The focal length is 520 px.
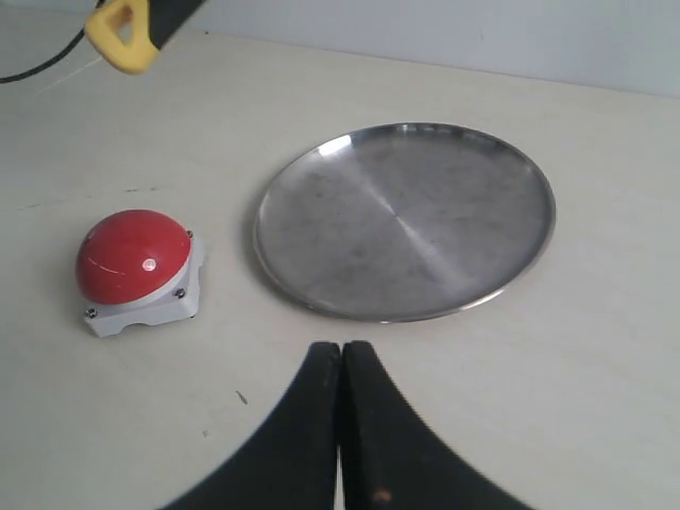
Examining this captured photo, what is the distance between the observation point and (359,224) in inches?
18.11

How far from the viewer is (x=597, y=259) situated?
39.7cm

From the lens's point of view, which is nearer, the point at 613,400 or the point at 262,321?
the point at 613,400

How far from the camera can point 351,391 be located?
94 millimetres

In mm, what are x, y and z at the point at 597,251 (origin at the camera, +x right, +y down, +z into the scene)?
(198, 11, 403)

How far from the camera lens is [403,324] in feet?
1.254

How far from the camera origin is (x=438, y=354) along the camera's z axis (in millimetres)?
361

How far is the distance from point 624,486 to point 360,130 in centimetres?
38.4

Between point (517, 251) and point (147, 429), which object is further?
point (517, 251)

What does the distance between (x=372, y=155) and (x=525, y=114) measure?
16.5 centimetres

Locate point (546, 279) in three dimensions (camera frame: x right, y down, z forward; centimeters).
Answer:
(15.5, 3.2, 39.1)

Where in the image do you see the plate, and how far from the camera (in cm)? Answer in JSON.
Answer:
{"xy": [405, 217], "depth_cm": 45.8}

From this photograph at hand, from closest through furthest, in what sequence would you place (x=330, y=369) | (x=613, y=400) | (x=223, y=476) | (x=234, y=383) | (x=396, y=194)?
1. (x=223, y=476)
2. (x=330, y=369)
3. (x=613, y=400)
4. (x=234, y=383)
5. (x=396, y=194)

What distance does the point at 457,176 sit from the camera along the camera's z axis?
0.483 metres

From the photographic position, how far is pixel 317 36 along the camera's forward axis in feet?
2.378

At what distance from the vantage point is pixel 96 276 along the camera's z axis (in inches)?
14.75

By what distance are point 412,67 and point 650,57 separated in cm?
25.6

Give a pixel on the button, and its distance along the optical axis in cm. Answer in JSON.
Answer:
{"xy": [133, 255], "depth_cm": 37.5}

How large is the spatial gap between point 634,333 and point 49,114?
2.430 feet
